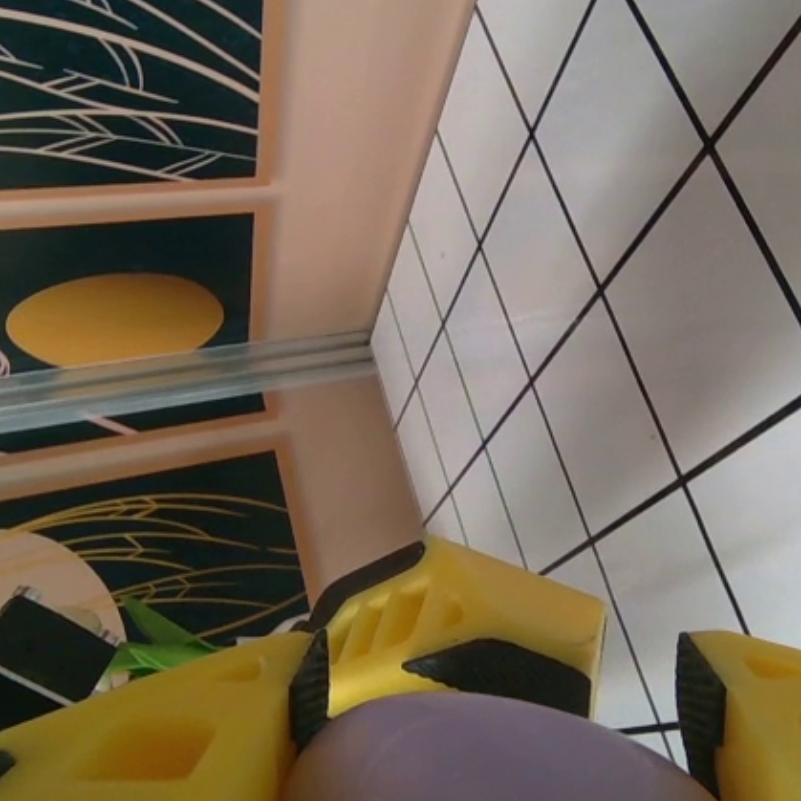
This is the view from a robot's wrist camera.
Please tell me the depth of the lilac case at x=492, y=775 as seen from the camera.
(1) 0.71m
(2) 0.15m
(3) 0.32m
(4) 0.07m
(4) 0.07m
